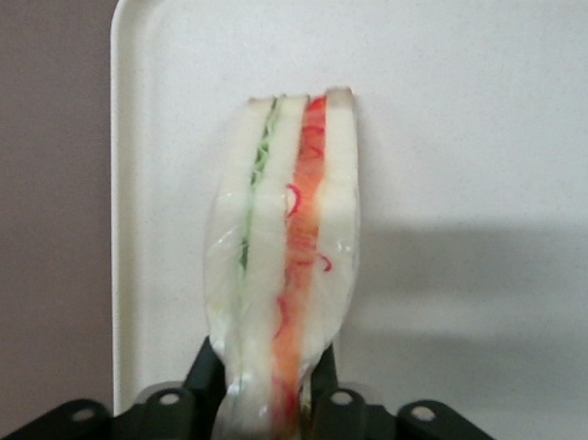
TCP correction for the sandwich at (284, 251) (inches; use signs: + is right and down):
0.2, -1.6
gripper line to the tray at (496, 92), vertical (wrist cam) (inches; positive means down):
-3.7
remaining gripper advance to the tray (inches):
2.2
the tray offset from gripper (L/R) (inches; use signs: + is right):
3.7
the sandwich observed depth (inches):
6.0
